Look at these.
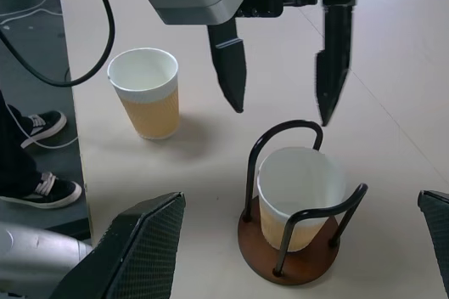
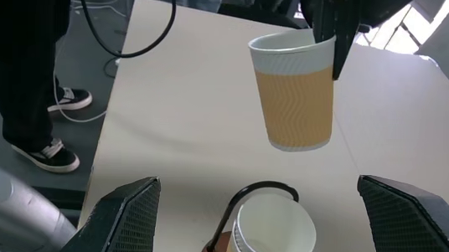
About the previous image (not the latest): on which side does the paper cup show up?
Left
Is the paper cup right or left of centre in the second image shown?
Right
